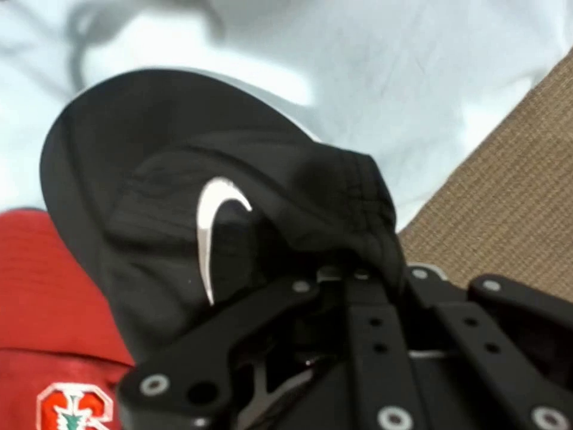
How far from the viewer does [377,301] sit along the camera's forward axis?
0.113 m

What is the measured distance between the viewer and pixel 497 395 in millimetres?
75

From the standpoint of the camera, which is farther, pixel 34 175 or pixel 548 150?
pixel 548 150

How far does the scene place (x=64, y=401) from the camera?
22.8 centimetres

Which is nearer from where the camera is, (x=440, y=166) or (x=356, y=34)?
(x=356, y=34)

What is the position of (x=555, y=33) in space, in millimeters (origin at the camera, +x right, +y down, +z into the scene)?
(155, -105, 253)

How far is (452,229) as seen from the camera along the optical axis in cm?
124.5

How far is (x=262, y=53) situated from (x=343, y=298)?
0.492ft

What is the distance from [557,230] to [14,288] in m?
1.431

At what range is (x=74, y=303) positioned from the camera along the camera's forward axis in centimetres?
23.2

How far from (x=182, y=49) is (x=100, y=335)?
153 mm

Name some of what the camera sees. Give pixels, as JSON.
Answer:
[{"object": "white swoosh", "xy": [205, 217]}]

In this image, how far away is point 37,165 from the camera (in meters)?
0.224

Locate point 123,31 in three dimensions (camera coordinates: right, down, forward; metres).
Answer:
(-0.078, -0.088, 0.210)

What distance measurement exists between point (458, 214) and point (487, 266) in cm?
21.2

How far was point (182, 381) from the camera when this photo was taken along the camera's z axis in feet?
0.286

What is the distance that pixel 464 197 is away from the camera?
1.214m

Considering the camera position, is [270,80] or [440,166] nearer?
[270,80]
